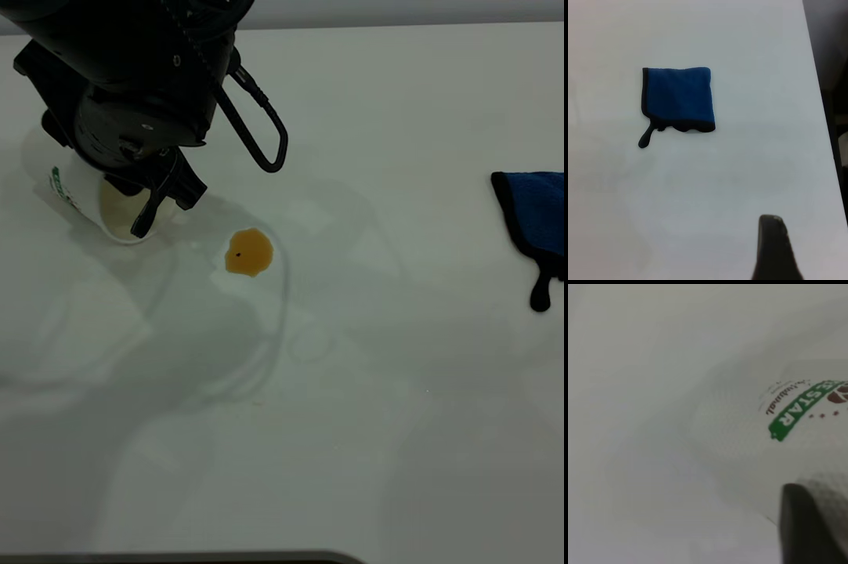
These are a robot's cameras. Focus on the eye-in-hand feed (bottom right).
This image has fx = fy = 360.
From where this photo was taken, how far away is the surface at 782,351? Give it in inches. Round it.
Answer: 9
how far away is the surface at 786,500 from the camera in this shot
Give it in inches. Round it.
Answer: 5
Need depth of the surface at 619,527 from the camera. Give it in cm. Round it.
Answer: 31
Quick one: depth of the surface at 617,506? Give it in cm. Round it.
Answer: 31
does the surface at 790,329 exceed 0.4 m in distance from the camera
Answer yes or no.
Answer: No.
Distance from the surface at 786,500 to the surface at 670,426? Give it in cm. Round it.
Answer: 16
